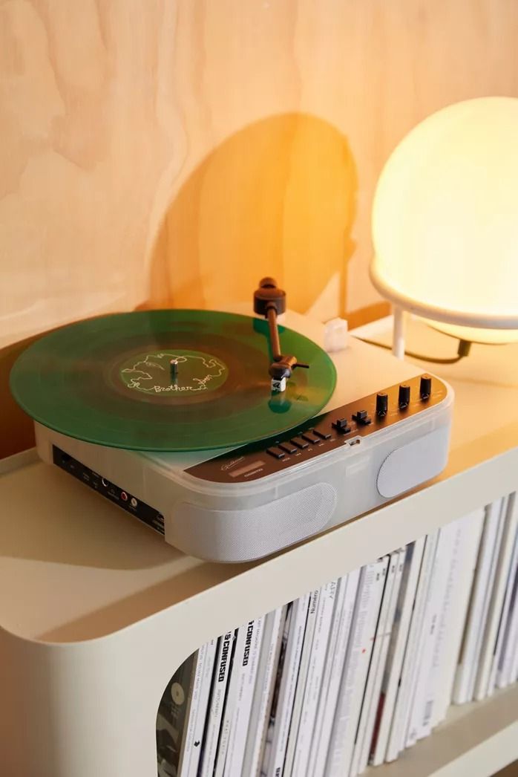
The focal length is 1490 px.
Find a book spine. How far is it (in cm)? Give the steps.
Location: (397, 651)
Edge pixels: (375, 765), (418, 538)
Apparent size = √((418 - 375)² + (765 - 538)²) = 231 px
Actual size ≈ 23.9 cm
Depth = focal length · actual size / apparent size = 1490 · 23.9 / 231 = 154.2 cm
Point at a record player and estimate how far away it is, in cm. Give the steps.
Location: (231, 424)
Edge pixels: (17, 400), (446, 446)
Apparent size = √((446 - 17)² + (446 - 400)²) = 431 px
Actual size ≈ 38.8 cm
Depth = focal length · actual size / apparent size = 1490 · 38.8 / 431 = 134.1 cm
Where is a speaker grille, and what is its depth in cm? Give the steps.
Location: (251, 525)
Edge pixels: (168, 541), (334, 508)
Apparent size = √((334 - 168)² + (541 - 508)²) = 169 px
Actual size ≈ 14.3 cm
Depth = focal length · actual size / apparent size = 1490 · 14.3 / 169 = 126.1 cm
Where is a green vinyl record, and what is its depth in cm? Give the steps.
Location: (162, 398)
Edge pixels: (11, 379), (335, 382)
Apparent size = √((335 - 11)² + (382 - 379)²) = 324 px
Actual size ≈ 29.8 cm
Depth = focal length · actual size / apparent size = 1490 · 29.8 / 324 = 137.0 cm
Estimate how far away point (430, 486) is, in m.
1.392
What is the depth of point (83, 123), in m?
1.452
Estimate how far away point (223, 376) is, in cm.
138.5
